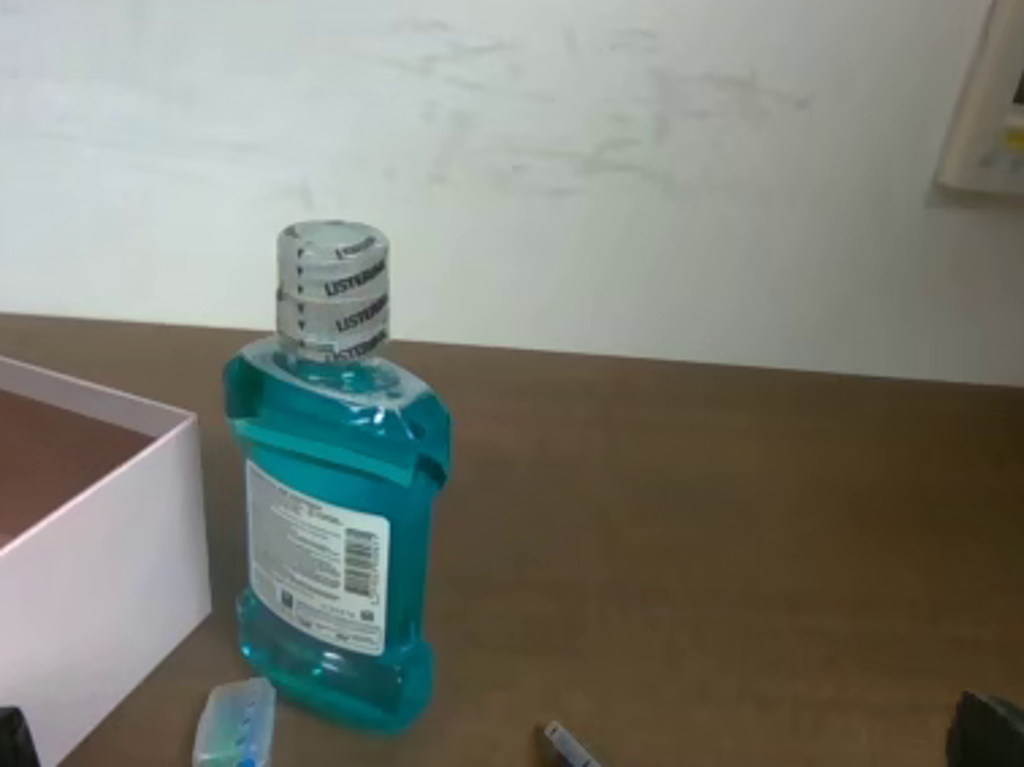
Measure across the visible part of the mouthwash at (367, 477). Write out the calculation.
Actual span ≈ 6.5 cm
Edges: (247, 477), (445, 477)
Span in pixels = 445 - 247 = 198 px
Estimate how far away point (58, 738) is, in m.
0.289
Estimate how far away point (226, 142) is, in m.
0.561
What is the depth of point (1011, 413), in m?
0.621
